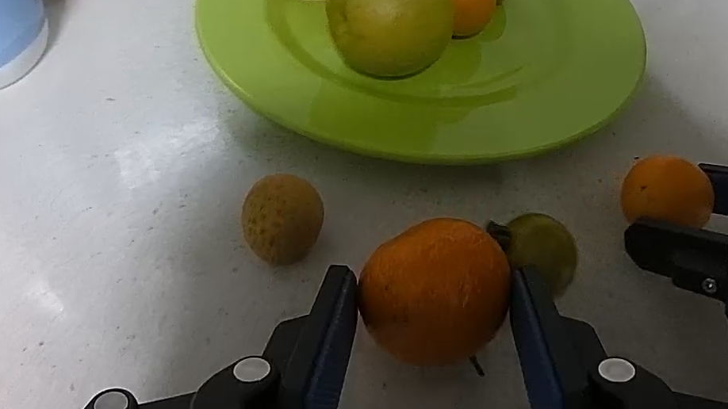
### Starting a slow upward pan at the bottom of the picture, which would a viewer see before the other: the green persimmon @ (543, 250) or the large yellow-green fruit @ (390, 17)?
the green persimmon

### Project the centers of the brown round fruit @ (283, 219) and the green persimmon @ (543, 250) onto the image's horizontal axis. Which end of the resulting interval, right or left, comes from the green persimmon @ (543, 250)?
right

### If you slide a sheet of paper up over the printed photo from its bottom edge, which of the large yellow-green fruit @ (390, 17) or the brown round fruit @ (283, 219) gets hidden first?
the brown round fruit

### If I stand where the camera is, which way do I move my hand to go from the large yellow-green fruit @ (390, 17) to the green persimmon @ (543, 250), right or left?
right

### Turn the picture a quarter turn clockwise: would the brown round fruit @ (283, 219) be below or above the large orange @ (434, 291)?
above

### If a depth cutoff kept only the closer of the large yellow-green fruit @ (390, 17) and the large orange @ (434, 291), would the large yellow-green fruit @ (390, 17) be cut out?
yes

